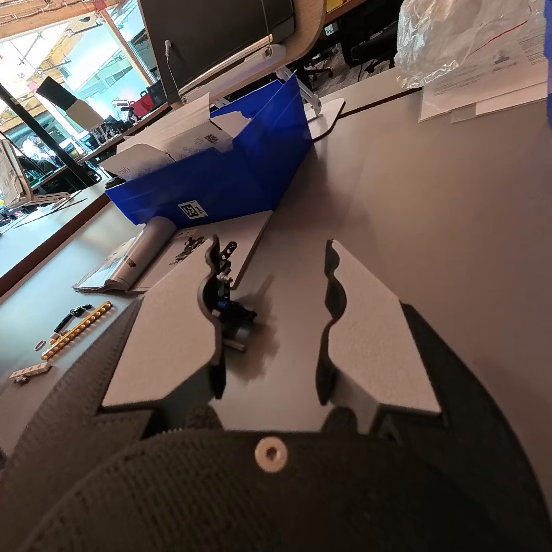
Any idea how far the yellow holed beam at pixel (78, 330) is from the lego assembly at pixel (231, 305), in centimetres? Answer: 27.4 cm
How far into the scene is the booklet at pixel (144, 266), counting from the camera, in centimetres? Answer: 39.5 cm
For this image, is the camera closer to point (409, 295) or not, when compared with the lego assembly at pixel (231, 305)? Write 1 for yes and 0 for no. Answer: 1
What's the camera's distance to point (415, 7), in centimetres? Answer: 35.5 cm
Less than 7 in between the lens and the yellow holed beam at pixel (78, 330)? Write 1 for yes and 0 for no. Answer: 0
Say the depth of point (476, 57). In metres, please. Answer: 0.323 m
